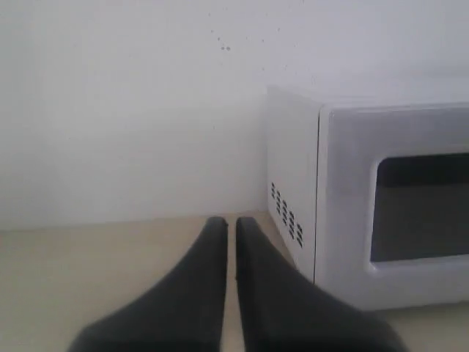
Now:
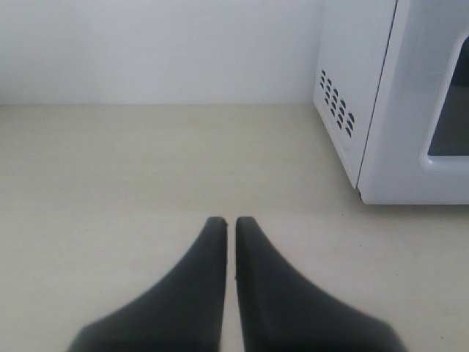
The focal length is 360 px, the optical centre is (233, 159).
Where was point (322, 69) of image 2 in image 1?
[271, 181]
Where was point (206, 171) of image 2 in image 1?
hidden
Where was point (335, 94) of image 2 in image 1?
[285, 206]
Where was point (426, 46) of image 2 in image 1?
[347, 169]
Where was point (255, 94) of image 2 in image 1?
[213, 207]
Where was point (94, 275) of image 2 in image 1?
out of view
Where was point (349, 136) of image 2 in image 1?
[300, 246]
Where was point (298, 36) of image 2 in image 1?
[247, 154]
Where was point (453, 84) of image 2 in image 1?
[378, 198]
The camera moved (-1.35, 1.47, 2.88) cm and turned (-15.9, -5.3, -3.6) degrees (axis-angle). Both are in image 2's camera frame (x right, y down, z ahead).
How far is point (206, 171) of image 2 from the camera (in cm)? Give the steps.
In image 1: hidden, so can't triangulate
Depth by eye ≈ 45.8 cm
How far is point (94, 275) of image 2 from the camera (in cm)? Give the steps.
In image 1: out of view, so can't triangulate
Depth by eye ≈ 32.3 cm
